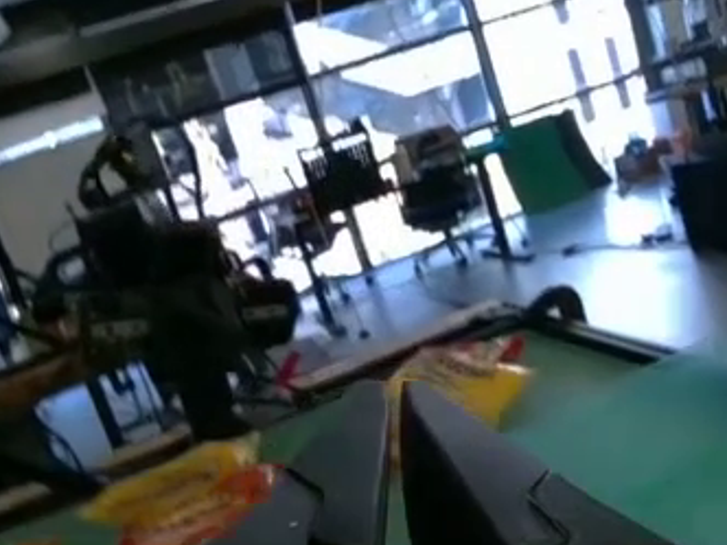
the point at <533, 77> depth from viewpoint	16 ft
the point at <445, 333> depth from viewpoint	3 ft
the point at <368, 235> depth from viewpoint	14 ft
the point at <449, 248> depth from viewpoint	14 ft
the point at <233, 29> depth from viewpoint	15 ft
